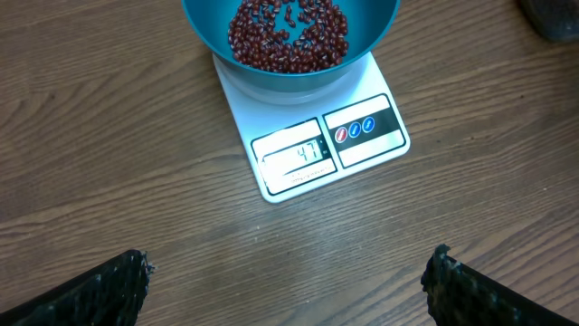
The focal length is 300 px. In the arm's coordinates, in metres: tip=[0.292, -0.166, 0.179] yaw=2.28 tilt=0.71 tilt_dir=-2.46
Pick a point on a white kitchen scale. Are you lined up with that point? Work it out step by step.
White kitchen scale: pixel (318, 134)
Spot straight below the gripper: (284, 250)
Offset right in the picture ≈ 0.032 m
Offset up in the picture ≈ 0.106 m
Picture right, in the arm's axes = (cos(yaw), sin(yaw)) = (cos(2.28), sin(2.28)) = (-0.651, 0.759)
Picture up, in the arm's axes = (-sin(yaw), cos(yaw)) = (-0.759, -0.651)
Move = offset right × picture right + offset up × picture up = 0.032 × (-0.651, 0.759) + 0.106 × (-0.759, -0.651) = (-0.101, -0.045) m
New position = tip + move = (0.292, -0.166) + (-0.101, -0.045) = (0.191, -0.211) m
Length of the move = √((-0.101)² + (-0.045)²) = 0.111 m
Lined up (within 0.02 m)? 0.111 ≥ 0.02, so no
